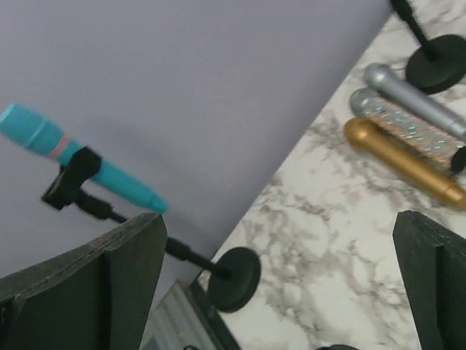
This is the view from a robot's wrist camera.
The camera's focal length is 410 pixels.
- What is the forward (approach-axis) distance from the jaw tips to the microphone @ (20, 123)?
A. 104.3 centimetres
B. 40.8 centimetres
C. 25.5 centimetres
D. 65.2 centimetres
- C
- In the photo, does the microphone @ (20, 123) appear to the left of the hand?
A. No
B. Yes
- B
